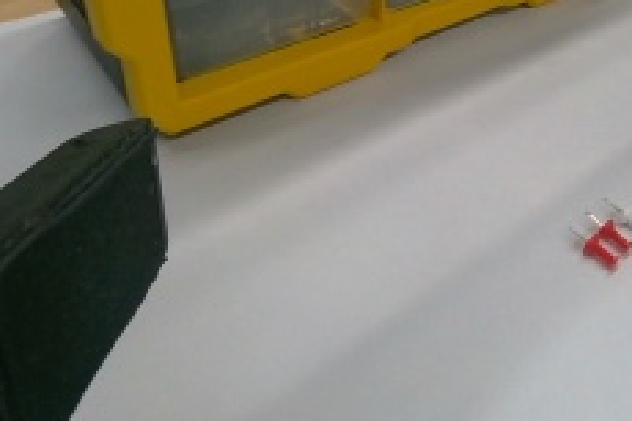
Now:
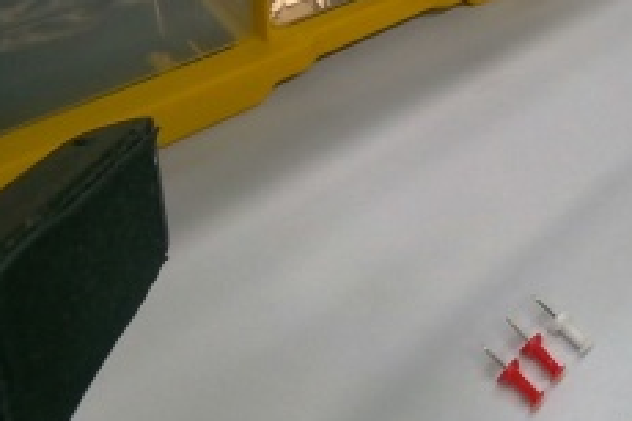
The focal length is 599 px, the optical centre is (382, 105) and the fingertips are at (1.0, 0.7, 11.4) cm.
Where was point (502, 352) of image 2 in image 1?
[584, 233]
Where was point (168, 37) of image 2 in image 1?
[299, 17]
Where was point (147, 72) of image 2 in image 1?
[287, 40]
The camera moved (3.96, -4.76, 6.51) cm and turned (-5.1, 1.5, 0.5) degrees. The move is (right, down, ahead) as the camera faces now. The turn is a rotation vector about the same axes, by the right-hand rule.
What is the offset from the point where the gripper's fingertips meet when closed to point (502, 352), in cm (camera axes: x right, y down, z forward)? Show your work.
In image 1: (584, 233)
Lens distortion: small
Corrected for the turn = (584, 233) rotated by (5.1, -1.5, -0.5) degrees = (565, 176)
Parallax in y = 176 - 352 = -176 px
Pixels from centre = 176 - 105 = 71 px
Depth = (focal length * move down - pixels from centre * move ahead) / parallax = (599 * (-4.76) - 71 * 6.51) / (-176) = (-2851.24 - 462.21) / (-176) = -3313.45 / (-176) = 18.8 cm
Right of the camera = (x - centre x) * depth / focal length = (502 - 382) * 18.8 / 599 = 3.8 cm
Down from the camera = (y - centre y) * depth / focal length = (352 - 105) * 18.8 / 599 = 7.8 cm
From the fingertips = (right, down, depth) - fingertips = (3.8, 7.8, 18.8) - (1.0, 0.7, 11.4) = (2.8, 7.1, 7.4) cm
Between the fingers? no
